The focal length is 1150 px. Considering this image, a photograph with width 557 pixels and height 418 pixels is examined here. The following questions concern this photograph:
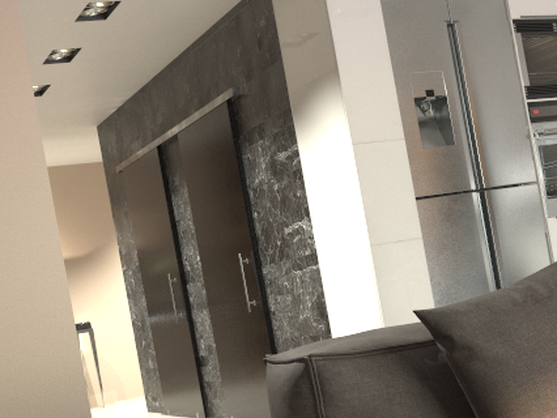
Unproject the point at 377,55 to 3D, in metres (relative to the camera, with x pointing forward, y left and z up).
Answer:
(5.84, -0.50, 0.77)

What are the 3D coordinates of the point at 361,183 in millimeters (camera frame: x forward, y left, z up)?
(5668, -412, 124)

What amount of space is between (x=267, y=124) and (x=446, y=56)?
3.70 ft

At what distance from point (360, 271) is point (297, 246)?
2.44 feet

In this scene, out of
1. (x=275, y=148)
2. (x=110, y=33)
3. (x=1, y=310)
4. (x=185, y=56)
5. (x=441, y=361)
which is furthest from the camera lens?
(x=185, y=56)

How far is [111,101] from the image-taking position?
905 cm

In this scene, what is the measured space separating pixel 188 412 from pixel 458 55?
12.5ft

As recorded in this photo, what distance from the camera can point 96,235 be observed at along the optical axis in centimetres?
1209

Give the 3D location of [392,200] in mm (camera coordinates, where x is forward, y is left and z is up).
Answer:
(5752, -575, 41)

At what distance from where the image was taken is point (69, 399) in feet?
14.1

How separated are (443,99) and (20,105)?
2.48m

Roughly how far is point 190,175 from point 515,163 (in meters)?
2.49

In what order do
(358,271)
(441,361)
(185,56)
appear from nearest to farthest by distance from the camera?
(441,361), (358,271), (185,56)

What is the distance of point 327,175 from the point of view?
5969 mm

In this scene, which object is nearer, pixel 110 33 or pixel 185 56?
pixel 110 33

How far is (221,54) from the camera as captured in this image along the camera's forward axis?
7110mm

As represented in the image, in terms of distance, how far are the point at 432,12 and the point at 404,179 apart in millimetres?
929

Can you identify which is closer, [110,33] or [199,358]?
[110,33]

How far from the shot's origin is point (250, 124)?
6835 mm

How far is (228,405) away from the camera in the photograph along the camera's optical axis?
307 inches

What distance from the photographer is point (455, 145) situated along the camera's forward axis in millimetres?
6010

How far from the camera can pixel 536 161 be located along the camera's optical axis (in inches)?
248

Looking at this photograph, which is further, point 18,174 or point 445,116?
point 445,116
